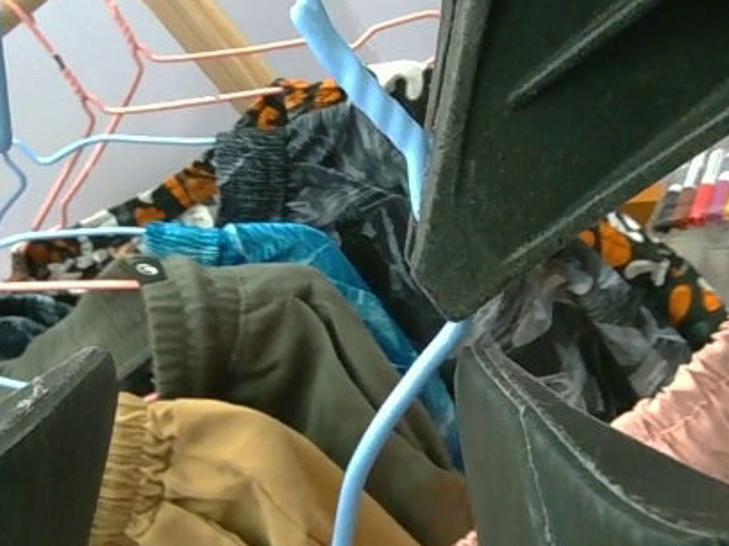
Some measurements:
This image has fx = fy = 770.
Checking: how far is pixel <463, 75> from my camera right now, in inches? It's 4.9 inches away.
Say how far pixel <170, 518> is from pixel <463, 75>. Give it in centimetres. It's about 30.4 centimetres.
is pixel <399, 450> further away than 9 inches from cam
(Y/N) Y
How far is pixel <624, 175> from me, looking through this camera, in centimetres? About 12.7 centimetres.
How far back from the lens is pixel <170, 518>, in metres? Close to 0.366 metres.
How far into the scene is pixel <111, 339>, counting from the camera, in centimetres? Roughly 43.2 centimetres.
